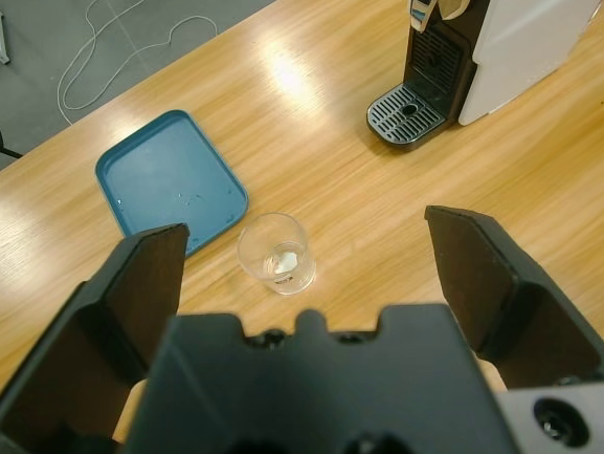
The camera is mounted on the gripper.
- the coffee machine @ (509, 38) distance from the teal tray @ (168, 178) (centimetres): 44
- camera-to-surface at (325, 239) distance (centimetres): 39
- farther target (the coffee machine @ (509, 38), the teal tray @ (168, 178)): teal tray
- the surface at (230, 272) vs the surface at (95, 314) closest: surface at (95, 314)
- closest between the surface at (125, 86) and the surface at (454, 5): surface at (454, 5)
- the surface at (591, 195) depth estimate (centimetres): 35
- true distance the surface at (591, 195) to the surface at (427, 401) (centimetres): 44
